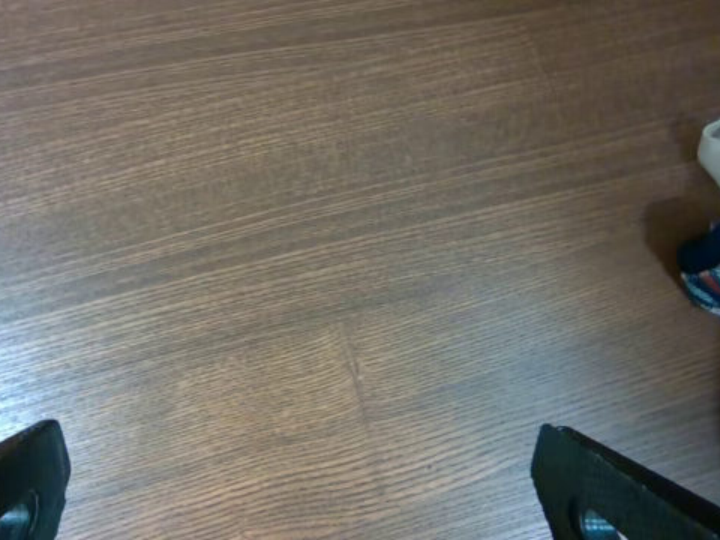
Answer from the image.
Measured from the camera, the spot at [47, 261] is 9.7 inches away.
From the lens, the spot at [540, 122] is about 12.3 inches away.
The depth of the spot at [216, 99] is 11.0 inches.
Measured from the camera, the farther of the spot at [498, 158] and the spot at [93, 174] is the spot at [498, 158].
Taking depth into account, the spot at [216, 99] and the spot at [47, 261] are 5.2 inches apart.
Measured point to point, the spot at [540, 122] and the spot at [498, 498] are 8.7 inches apart.
The spot at [498, 498] has a depth from the camera of 10.5 inches.
Measured in 3D, the distance from the spot at [498, 158] to the spot at [93, 174] is 9.3 inches.
